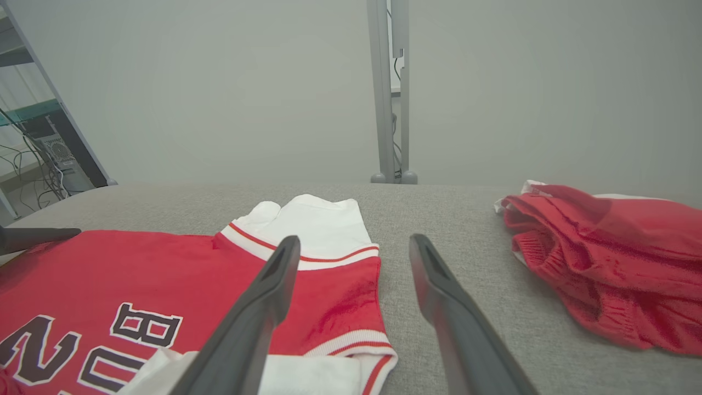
1. Could you estimate how much farther the spot at pixel 364,202 is from the camera than the spot at pixel 389,265 in metres?
0.103 meters.
2. Can you estimate how far the spot at pixel 350,226 is from the spot at pixel 71,306 in metres?
0.243 meters.
3. Is it the case that the spot at pixel 577,341 lies farther from the camera than the spot at pixel 350,226? Answer yes or no.
No.
